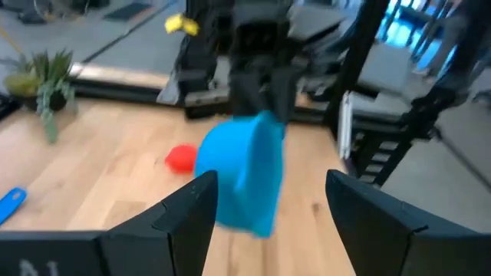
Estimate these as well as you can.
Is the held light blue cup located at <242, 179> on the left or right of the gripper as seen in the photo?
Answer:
Left
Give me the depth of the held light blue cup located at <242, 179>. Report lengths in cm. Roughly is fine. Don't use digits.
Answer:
Twelve centimetres
